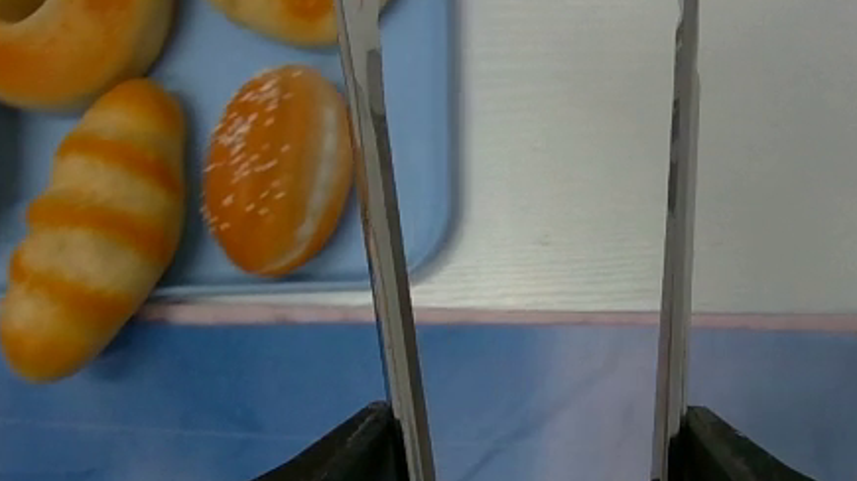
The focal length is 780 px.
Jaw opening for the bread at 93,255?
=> Approximately 56 mm.
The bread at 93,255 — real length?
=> Approximately 128 mm.
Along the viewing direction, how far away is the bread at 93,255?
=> Approximately 299 mm.
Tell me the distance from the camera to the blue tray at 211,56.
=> Approximately 336 mm.
